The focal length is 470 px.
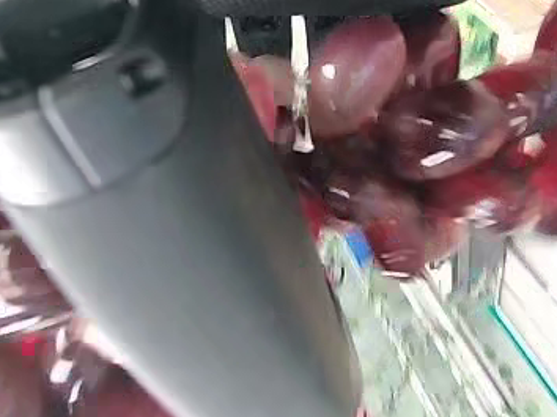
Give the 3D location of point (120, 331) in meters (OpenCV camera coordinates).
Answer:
(-0.025, 0.019, 0.075)

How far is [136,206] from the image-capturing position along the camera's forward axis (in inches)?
2.40

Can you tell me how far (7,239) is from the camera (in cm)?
9.5

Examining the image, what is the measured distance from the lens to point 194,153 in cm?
6.0

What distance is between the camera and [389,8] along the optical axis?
8.2 cm

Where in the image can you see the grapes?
(509, 128)

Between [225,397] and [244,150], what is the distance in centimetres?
4.4

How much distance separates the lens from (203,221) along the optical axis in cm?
6.4

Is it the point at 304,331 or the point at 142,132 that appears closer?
the point at 142,132

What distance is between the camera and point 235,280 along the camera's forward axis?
0.07 m

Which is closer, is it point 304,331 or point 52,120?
point 52,120

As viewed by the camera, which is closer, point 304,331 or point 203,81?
point 203,81

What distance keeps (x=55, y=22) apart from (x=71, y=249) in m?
0.03

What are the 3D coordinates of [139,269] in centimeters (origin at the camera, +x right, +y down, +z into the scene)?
(-1.9, 0.8, 6.7)

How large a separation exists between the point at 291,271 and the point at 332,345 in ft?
0.07

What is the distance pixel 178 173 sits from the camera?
60 millimetres

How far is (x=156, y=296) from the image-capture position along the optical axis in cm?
6.9

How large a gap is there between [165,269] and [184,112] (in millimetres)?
23
